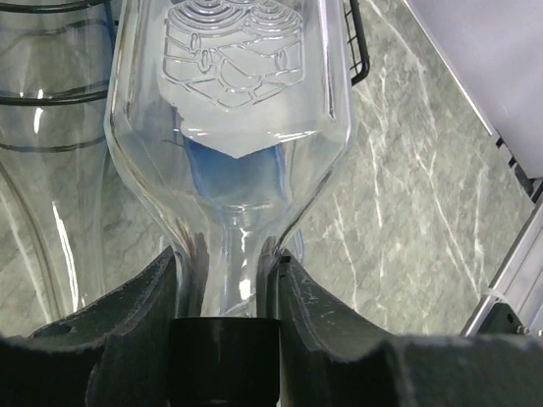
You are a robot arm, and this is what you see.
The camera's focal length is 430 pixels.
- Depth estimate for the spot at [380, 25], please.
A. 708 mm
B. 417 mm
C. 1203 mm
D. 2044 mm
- B.
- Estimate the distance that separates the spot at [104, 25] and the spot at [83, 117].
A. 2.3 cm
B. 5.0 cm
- B.
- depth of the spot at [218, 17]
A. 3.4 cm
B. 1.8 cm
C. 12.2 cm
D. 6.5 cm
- C.
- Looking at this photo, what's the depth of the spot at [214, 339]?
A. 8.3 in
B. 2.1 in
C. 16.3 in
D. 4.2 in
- D.
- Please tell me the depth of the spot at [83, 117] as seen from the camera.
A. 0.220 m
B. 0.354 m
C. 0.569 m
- A.
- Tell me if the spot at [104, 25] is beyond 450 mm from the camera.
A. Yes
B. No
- B.
